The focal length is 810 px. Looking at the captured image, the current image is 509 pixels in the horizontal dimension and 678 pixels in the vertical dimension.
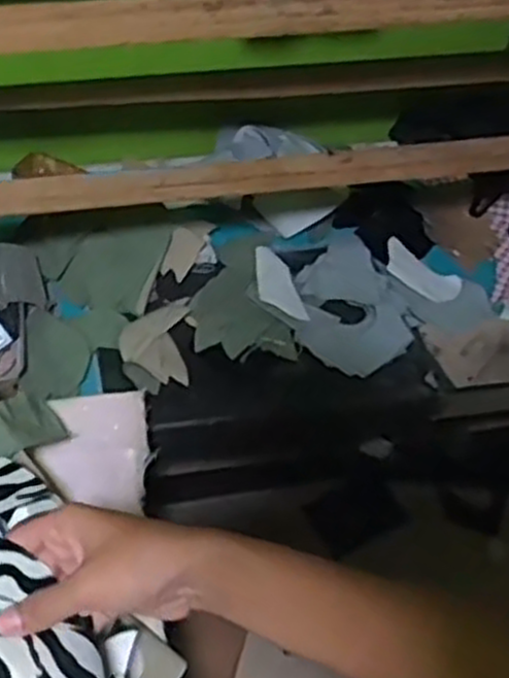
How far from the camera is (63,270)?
100.3 cm

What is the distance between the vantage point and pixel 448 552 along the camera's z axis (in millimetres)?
1677

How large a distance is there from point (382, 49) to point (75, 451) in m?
0.593

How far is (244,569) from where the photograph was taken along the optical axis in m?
0.454

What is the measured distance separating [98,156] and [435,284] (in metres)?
0.512

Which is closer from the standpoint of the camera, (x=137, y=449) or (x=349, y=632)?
(x=349, y=632)

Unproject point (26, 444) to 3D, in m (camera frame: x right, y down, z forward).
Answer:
(-0.177, 0.080, 0.618)

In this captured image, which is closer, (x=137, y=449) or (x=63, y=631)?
(x=63, y=631)

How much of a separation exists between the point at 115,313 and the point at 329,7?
1.502 ft

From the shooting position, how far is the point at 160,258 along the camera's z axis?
1024mm

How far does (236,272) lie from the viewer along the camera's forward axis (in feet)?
3.453

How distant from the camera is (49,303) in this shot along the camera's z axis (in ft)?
3.234

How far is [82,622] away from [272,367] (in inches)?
21.63

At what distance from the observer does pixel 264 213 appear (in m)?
1.127

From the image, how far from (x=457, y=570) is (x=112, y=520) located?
4.400 ft

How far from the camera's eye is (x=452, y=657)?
454 mm

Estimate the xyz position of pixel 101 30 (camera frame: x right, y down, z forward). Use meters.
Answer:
(-0.124, -0.252, 0.621)

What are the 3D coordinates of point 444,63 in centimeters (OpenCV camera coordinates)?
(23.3, -34.6, 101.8)

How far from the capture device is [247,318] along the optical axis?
1.005 m

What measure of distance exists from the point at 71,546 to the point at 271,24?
45.0cm
